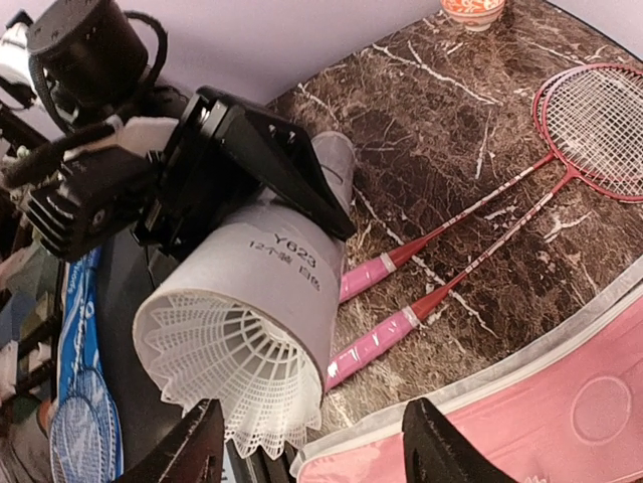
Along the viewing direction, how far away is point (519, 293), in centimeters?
30.3 cm
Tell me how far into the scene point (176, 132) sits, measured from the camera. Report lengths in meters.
0.163 m
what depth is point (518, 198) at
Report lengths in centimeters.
34.1 cm
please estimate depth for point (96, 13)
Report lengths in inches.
4.9 in
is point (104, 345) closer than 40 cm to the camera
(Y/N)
N
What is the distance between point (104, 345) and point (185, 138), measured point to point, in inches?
21.3 in
